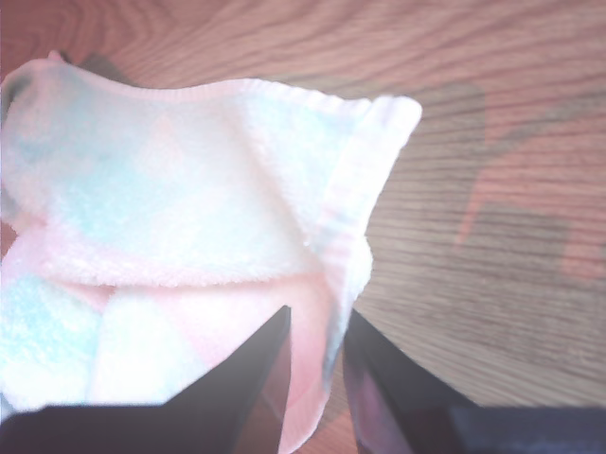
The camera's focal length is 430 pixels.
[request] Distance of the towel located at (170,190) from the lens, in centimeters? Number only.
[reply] 17.2
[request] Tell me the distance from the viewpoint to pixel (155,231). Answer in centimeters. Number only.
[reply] 16.8
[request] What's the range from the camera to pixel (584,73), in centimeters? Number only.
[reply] 9.6
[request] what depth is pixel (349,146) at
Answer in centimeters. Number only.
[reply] 12.5
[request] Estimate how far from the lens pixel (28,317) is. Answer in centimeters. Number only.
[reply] 19.8
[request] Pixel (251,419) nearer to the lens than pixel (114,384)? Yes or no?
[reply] yes
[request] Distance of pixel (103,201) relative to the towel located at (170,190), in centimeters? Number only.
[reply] 3.4
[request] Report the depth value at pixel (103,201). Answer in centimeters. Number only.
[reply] 18.3
